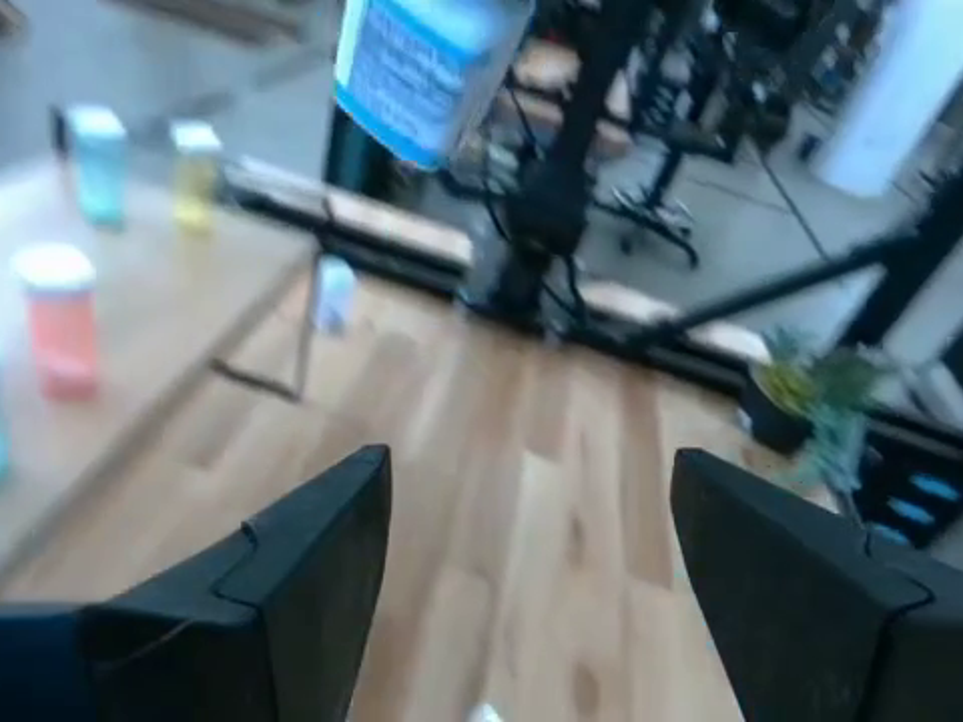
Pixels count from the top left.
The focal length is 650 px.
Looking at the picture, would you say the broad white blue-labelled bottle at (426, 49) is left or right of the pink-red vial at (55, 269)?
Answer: Right.
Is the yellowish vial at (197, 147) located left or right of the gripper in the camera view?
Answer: Left.
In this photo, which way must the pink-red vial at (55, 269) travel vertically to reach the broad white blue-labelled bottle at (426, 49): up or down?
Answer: Up.
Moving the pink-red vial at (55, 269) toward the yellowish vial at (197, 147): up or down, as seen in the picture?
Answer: Up.
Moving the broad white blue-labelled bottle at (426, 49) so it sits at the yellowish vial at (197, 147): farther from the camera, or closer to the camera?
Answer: Farther.
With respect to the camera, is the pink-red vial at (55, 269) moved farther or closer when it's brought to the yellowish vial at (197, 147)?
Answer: Farther.
